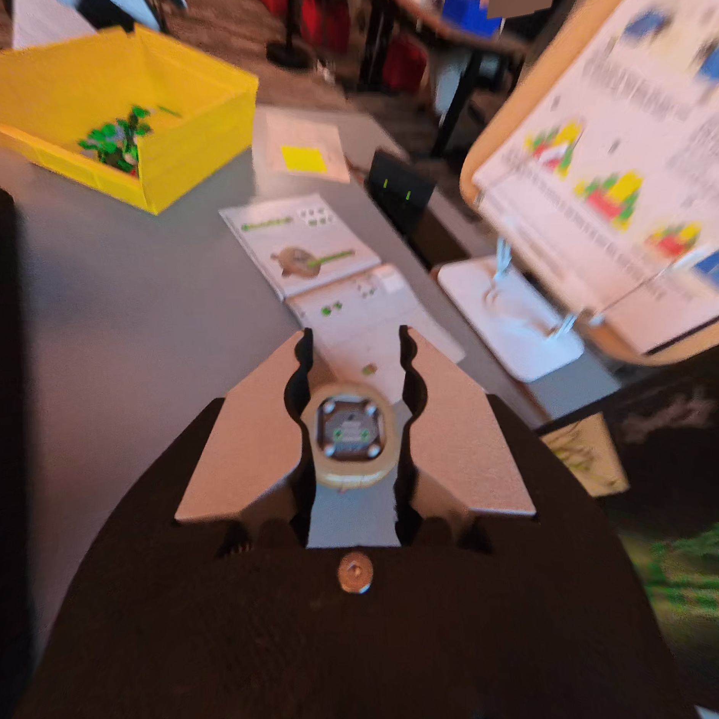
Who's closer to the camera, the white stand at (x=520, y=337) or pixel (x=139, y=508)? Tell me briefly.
Depth-wise, of the white stand at (x=520, y=337) and pixel (x=139, y=508), the nearer is pixel (x=139, y=508).

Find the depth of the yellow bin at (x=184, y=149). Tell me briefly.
The z-distance from the camera to the yellow bin at (x=184, y=149) is 408 millimetres.

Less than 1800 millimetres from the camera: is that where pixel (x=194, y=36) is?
no

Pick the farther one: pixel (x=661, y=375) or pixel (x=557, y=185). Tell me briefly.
Checking pixel (x=661, y=375) against pixel (x=557, y=185), the farther from the camera turns out to be pixel (x=557, y=185).

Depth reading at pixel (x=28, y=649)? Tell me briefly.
The distance from the camera to pixel (x=28, y=649) is 197 millimetres.

